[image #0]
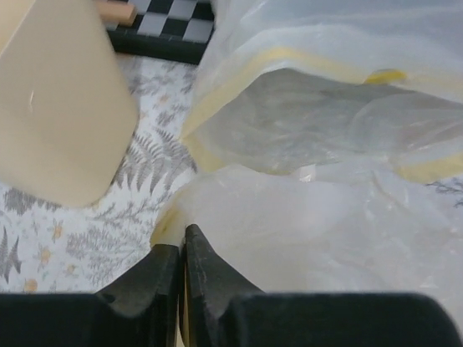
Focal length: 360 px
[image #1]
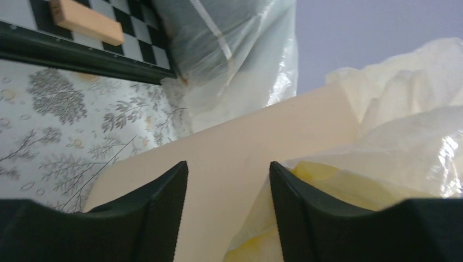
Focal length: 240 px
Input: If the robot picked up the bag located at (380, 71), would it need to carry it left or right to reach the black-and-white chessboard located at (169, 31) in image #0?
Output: Left.
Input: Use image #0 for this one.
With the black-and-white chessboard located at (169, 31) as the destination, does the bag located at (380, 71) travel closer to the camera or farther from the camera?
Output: Farther.
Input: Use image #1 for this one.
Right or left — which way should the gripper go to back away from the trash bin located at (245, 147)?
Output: Left.
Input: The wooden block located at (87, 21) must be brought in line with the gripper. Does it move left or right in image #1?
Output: Right.
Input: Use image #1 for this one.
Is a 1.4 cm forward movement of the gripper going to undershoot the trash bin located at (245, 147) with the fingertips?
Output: Yes.
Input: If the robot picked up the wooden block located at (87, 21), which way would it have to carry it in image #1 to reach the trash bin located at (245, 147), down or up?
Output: Down.
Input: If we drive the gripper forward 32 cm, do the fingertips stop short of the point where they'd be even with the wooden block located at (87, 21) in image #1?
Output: No.
